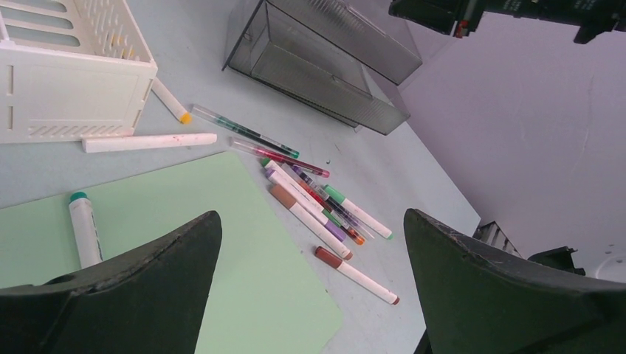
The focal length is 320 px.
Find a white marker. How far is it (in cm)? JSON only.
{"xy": [125, 143], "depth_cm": 27.6}
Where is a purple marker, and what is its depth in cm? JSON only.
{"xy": [274, 177], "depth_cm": 36.3}
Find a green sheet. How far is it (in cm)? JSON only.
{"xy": [272, 313], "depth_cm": 28.0}
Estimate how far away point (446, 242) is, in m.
0.10
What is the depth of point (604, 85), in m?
0.57
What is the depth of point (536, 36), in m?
0.61
